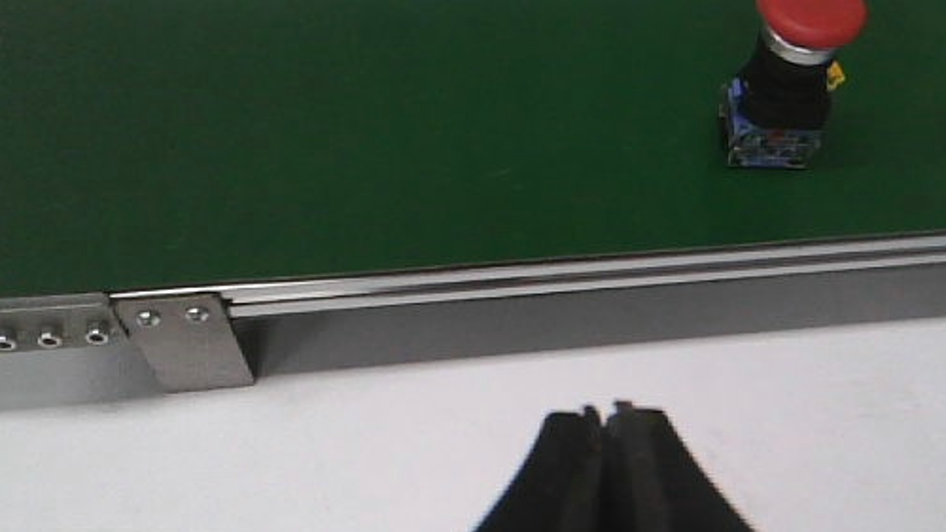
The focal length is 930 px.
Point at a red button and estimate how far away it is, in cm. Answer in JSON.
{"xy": [810, 6], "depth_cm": 32.1}
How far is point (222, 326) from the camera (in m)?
0.33
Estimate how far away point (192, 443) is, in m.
0.36
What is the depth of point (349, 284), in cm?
32.6
